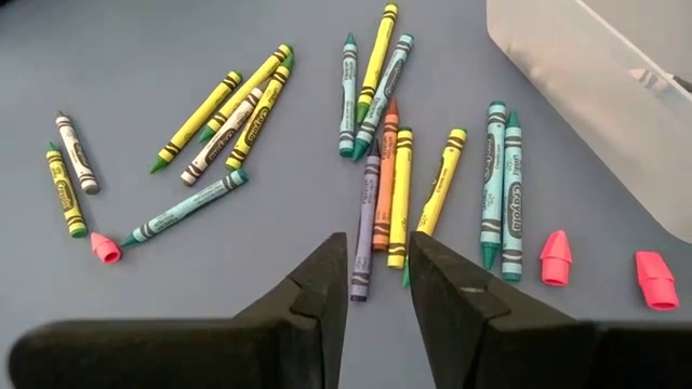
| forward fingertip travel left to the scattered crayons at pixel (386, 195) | 8 cm |
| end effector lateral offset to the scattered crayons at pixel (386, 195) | right by 1 cm |
